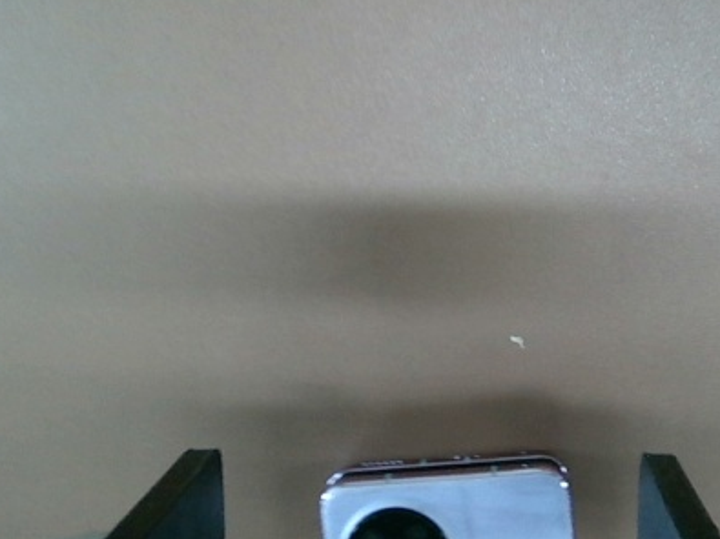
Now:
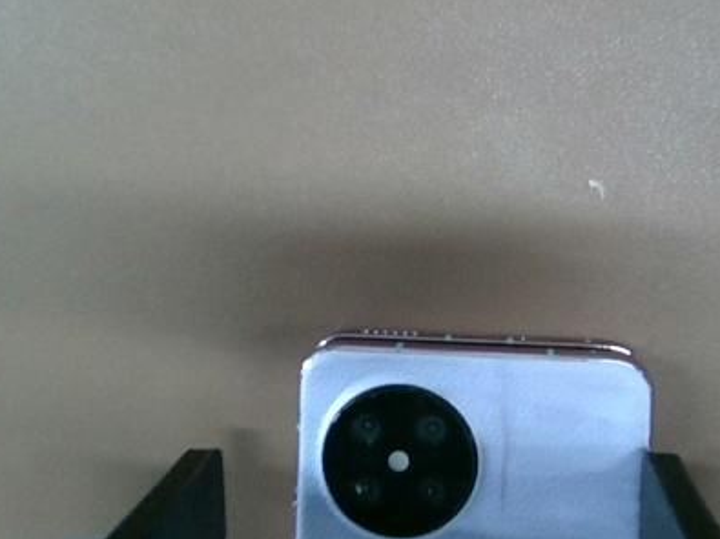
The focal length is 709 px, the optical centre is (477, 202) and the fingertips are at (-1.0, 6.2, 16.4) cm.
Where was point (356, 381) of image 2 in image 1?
[361, 508]
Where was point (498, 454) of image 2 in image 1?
out of view
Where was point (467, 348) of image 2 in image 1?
[436, 472]
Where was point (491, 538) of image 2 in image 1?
out of view
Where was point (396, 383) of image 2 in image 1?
[389, 506]
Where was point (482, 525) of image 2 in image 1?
out of view
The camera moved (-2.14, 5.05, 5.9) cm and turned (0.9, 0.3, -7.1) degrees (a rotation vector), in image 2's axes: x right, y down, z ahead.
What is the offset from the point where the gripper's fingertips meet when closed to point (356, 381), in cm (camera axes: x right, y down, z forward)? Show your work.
In image 1: (361, 508)
Lens distortion: small
Without the rotation = (361, 508) rotated by (-0.9, -0.3, 7.1) degrees = (318, 504)
Parallax in y = 504 - 381 = 123 px
Pixels from centre = 504 - 202 = 302 px
Depth = (focal length * move down - pixels from centre * move ahead) / parallax = (709 * 5.05 - 302 * 5.9) / 123 = (3580.45 - 1781.8) / 123 = 1798.65 / 123 = 14.6 cm
Right of the camera = (x - centre x) * depth / focal length = (356 - 477) * 14.6 / 709 = -2.5 cm
Down from the camera = (y - centre y) * depth / focal length = (381 - 202) * 14.6 / 709 = 3.7 cm
From the fingertips = (right, down, depth) - fingertips = (-2.5, 3.7, 14.6) - (-1.0, 6.2, 16.4) = (-1.5, -2.5, -1.8) cm
Would closing now pinch that exact spot? no
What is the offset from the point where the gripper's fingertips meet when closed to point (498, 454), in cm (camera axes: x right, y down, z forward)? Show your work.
In image 1: out of view, so can't triangulate
Depth by eye ~ 14.5 cm
Right of the camera = (x - centre x) * depth / focal length = (498 - 477) * 14.5 / 709 = 0.4 cm
Down from the camera = (y - centre y) * depth / focal length = (454 - 202) * 14.5 / 709 = 5.2 cm
From the fingertips = (right, down, depth) - fingertips = (0.4, 5.2, 14.5) - (-1.0, 6.2, 16.4) = (1.4, -1.0, -1.9) cm
Would closing now pinch that exact spot? maybe
